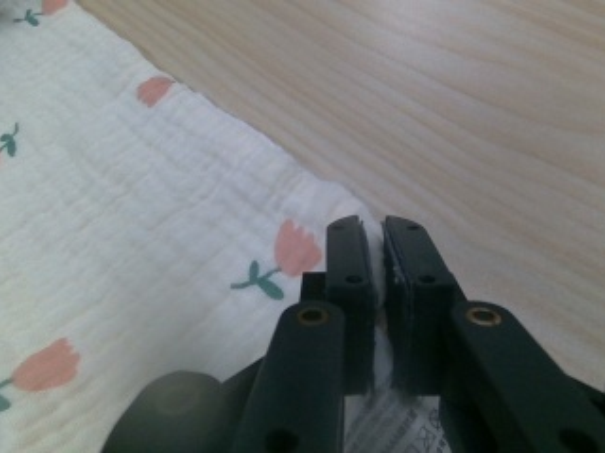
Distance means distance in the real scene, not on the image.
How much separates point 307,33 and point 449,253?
0.381ft

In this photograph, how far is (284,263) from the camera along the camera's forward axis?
0.126 meters

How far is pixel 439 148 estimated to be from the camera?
0.447ft

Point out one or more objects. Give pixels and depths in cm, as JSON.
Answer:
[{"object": "cloth", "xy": [78, 234], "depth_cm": 14.6}]

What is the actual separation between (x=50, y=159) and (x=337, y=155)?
112 millimetres

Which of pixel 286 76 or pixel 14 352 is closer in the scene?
pixel 14 352

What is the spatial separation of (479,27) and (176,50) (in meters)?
0.130

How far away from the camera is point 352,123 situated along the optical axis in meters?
0.148

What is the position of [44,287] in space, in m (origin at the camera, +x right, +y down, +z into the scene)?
(-0.083, 0.020, 0.139)

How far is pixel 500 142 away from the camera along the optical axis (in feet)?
0.436

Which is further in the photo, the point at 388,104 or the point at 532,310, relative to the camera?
the point at 388,104

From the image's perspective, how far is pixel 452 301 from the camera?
0.073m

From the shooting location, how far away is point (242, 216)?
13.8 cm

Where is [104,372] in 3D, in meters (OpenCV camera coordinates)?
(-0.056, 0.042, 0.121)

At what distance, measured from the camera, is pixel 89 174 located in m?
0.159

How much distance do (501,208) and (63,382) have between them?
0.138 meters

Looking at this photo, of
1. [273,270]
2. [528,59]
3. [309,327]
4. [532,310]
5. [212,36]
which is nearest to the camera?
[309,327]

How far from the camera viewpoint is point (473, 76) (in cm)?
14.9
